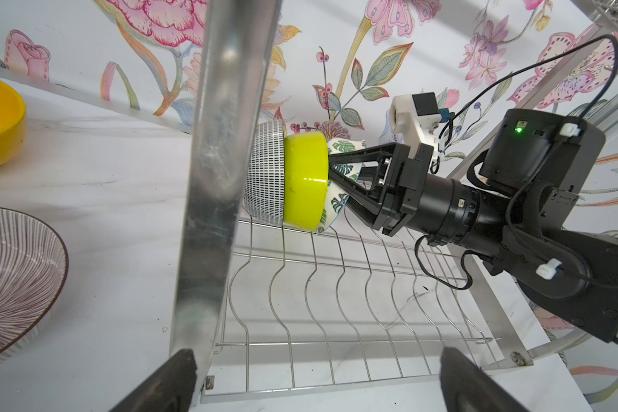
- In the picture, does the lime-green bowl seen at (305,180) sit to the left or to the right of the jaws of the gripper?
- Left
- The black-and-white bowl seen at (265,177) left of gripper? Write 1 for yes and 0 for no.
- 1
